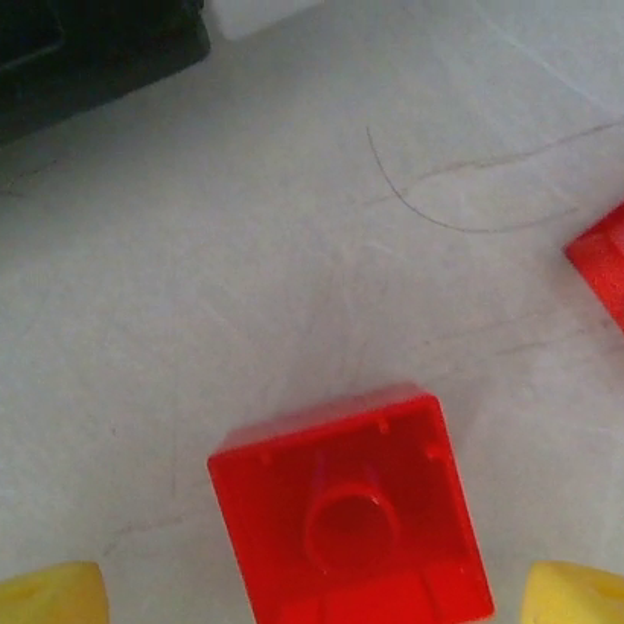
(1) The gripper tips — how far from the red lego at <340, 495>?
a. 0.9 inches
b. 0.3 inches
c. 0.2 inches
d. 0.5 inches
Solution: a.
